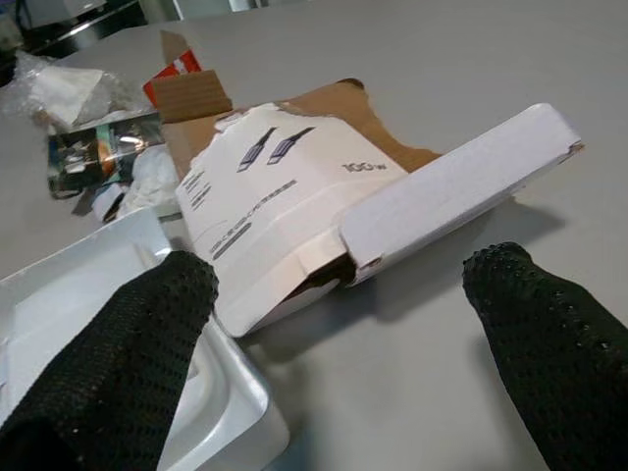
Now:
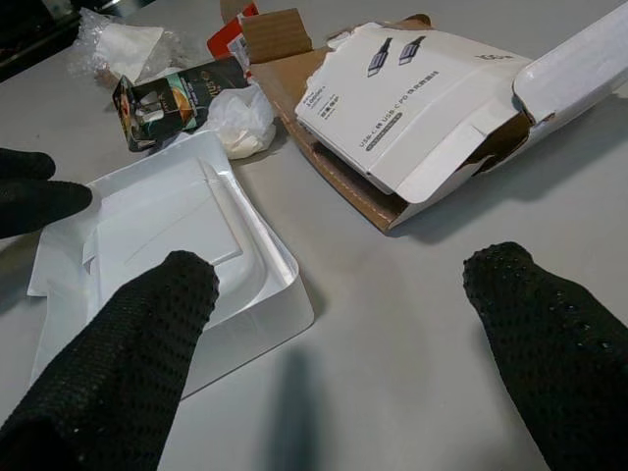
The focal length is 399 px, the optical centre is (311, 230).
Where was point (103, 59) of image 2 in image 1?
[39, 101]
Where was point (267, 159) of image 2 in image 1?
hidden
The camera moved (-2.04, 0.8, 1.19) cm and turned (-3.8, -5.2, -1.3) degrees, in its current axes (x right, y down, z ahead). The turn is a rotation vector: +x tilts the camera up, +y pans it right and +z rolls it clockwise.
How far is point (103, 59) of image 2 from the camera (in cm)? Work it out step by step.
In image 1: (39, 101)
Lens distortion: small
Corrected for the turn = (39, 101) rotated by (3.8, 5.2, 1.3) degrees = (87, 74)
Parallax in x = 87 - 103 = -16 px
Pixels from centre = 87 - 311 = -224 px
Depth = (focal length * move right - pixels from centre * move ahead) / parallax = (399 * (-2.04) - (-224) * 1.19) / (-16) = (-813.96 - (-266.56)) / (-16) = -547.4 / (-16) = 34.2 cm
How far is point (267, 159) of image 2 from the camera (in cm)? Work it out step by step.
In image 1: hidden, so can't triangulate
Depth: about 26.6 cm
